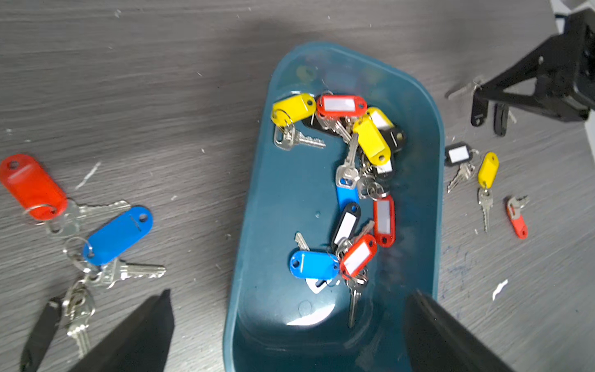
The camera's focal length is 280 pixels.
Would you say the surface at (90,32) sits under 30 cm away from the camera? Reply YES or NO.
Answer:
YES
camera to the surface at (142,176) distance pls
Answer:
21.0 cm
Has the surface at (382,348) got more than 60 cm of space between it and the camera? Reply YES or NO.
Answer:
NO
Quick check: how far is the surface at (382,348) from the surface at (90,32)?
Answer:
35.0 cm
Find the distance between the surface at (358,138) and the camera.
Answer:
27.1 cm
